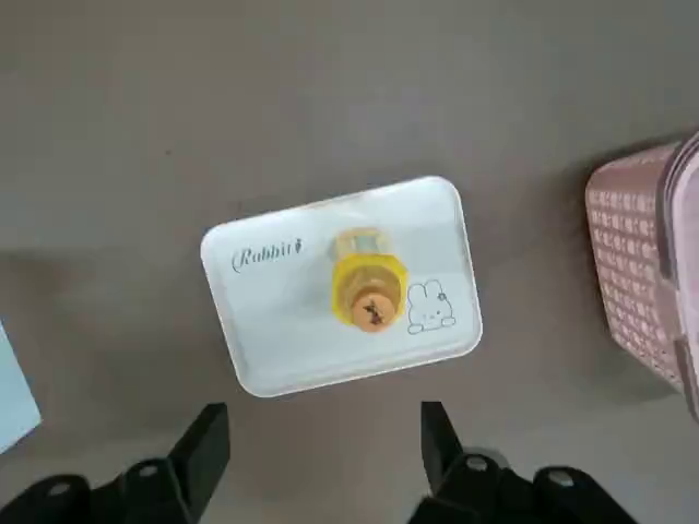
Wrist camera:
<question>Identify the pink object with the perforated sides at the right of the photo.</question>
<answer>It is a plastic basket.</answer>
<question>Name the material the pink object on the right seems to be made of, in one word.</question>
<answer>Plastic</answer>
<question>I want to know how far the flat beige tray @ (274, 328) is from the camera.</question>
<answer>51.5 centimetres</answer>
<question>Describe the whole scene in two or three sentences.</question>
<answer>A white tray printed with the word "Rabbit" and a small rabbit drawing lies on a plain grey-brown surface, with a small clear and yellow object with a round tan end resting on it. A pink basket is partly visible at the right, and a pale blue object pokes in at the left edge. Two black gripper fingers show at the bottom.</answer>
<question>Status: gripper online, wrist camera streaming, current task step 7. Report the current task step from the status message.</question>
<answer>The current task step is 7.</answer>
